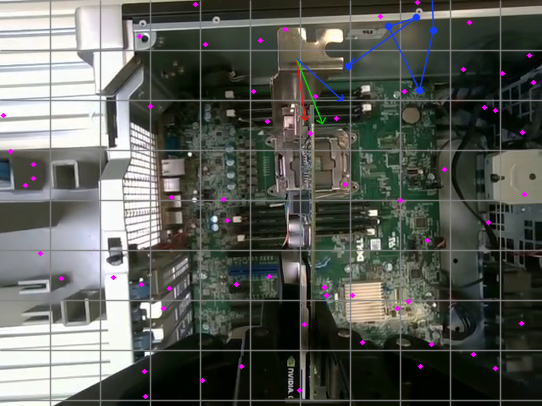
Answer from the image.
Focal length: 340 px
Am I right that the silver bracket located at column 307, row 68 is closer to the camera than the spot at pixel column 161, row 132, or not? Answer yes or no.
yes
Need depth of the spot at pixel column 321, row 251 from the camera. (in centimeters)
37.8
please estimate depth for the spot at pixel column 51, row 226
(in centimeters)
38.6
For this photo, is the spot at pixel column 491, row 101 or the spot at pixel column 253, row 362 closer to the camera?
spot at pixel column 253, row 362
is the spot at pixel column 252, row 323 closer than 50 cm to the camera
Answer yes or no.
yes
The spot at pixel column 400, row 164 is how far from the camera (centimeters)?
37.7
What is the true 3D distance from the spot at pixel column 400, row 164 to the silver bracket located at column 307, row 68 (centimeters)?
28.0
